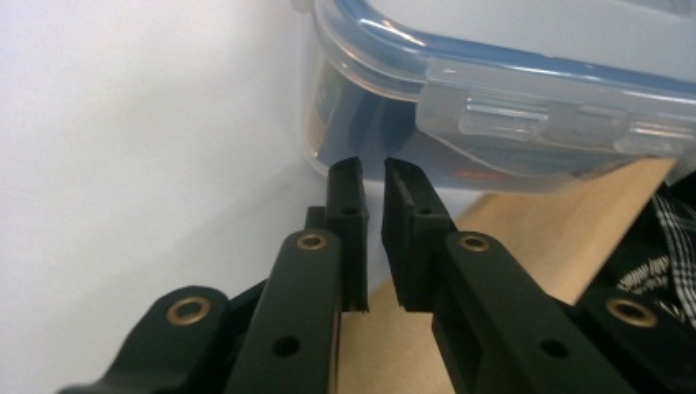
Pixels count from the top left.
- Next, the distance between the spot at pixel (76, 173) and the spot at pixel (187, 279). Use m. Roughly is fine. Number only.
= 0.05
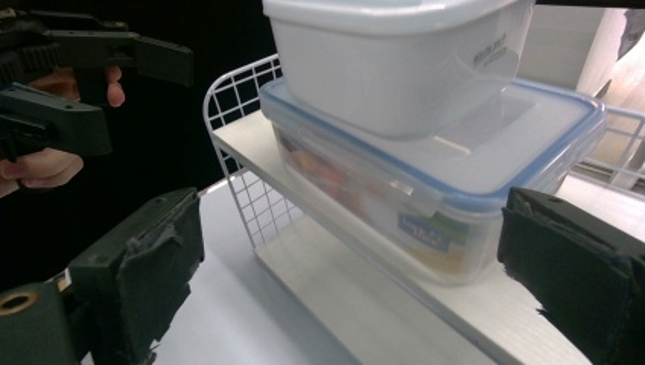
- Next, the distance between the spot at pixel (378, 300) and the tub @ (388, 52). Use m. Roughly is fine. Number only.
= 0.31
